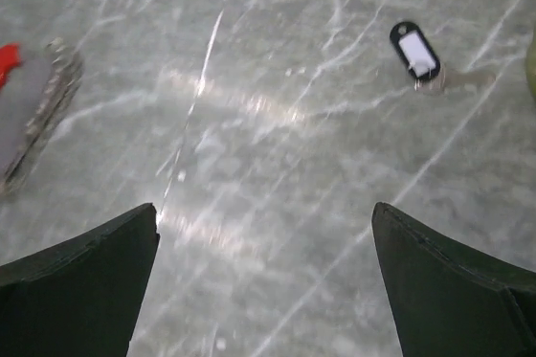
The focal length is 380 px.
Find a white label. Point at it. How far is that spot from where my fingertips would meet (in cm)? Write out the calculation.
Where the fingertips would meet: at (263, 212), depth ≈ 14.9 cm
White label: at (417, 55), depth ≈ 27.1 cm
Ahead = object depth - fingertip depth = 27.1 - 14.9 = 12.2 cm
Right of the fingertips ≈ 10.7 cm
Down from the fingertips ≈ -9.8 cm
Distance = √(ahead² + right² + down²) = √(12.2² + 10.7² + (-9.8)²) = 19.0 cm
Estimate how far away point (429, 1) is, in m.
0.271
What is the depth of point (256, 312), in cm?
30.2
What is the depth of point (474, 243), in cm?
26.7
